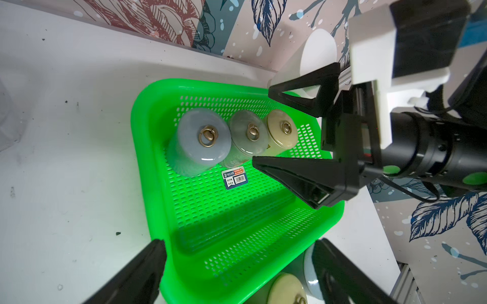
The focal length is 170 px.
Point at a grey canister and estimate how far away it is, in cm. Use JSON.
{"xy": [203, 136], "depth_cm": 22.4}
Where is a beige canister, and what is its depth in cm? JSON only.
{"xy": [282, 128], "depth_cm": 31.7}
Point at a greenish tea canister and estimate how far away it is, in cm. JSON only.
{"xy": [248, 134], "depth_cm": 26.7}
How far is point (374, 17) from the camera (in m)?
0.090
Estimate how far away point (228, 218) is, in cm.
30.9
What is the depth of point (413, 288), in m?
0.601
